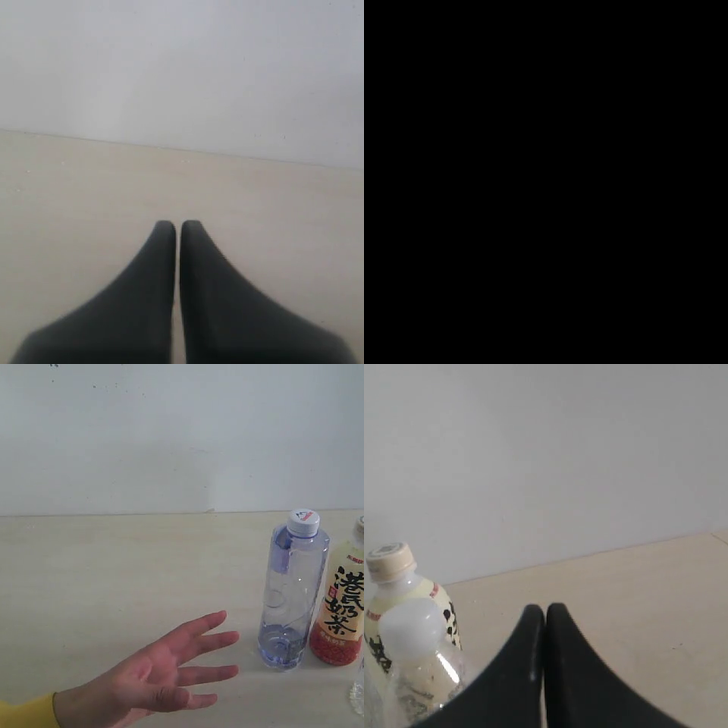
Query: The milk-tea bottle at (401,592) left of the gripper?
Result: Yes
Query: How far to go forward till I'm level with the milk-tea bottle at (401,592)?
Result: Roughly 0.129 m ahead of the tips.
